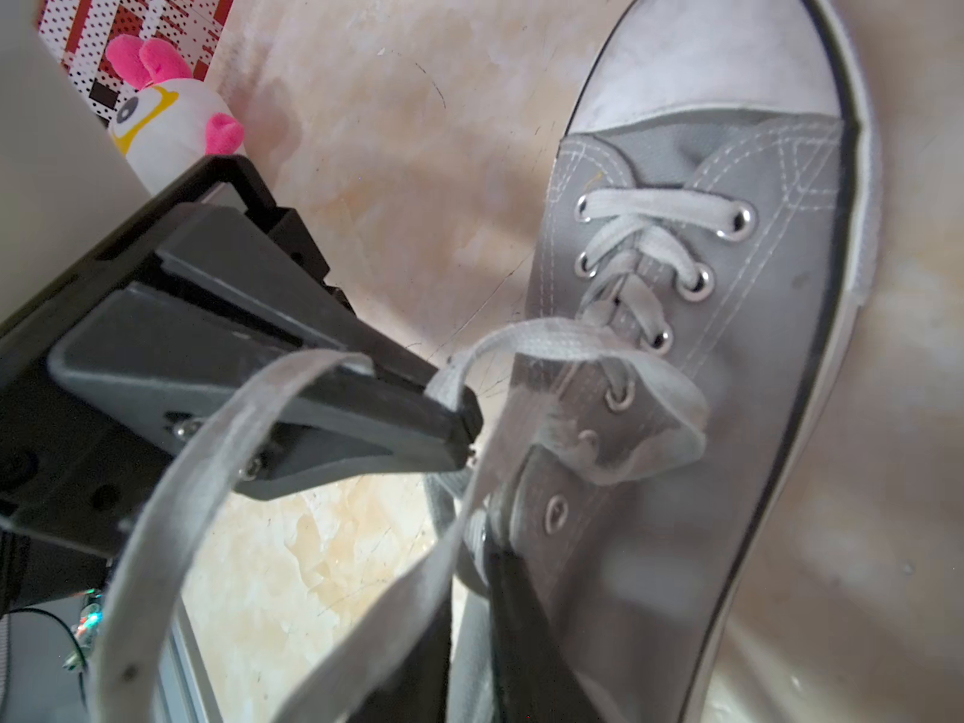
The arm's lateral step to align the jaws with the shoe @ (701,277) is 5.6 cm to the right.
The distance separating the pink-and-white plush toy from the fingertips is 34.6 cm.
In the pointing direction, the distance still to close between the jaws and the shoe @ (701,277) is 3.3 cm.
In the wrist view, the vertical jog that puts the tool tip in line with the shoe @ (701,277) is 6.0 cm up.
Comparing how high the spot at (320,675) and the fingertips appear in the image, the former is lower.
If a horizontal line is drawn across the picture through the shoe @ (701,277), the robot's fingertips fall below it.
